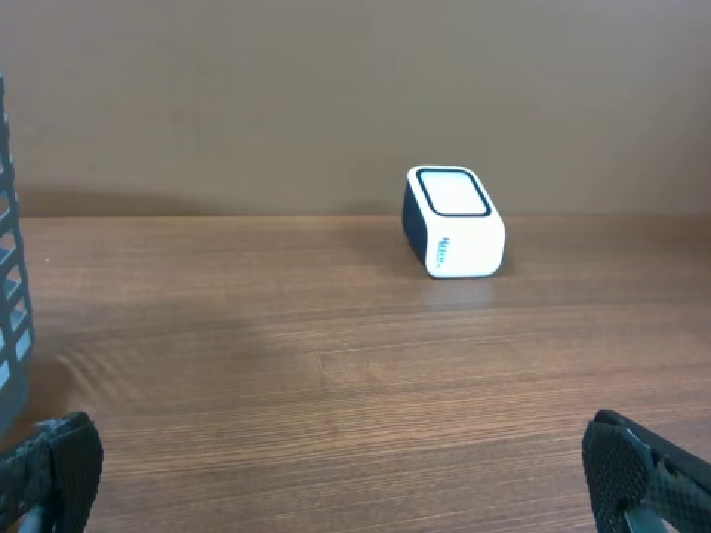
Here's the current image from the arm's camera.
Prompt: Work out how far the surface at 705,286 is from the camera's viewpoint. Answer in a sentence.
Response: The depth of the surface at 705,286 is 55.7 cm.

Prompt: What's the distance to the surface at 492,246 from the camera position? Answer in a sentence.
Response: In camera coordinates, the surface at 492,246 has a depth of 51.2 cm.

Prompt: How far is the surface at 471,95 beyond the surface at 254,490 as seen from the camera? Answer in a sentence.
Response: The range offset of the surface at 471,95 beyond the surface at 254,490 is 32.4 cm.

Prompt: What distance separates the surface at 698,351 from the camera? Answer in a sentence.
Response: The depth of the surface at 698,351 is 44.3 cm.

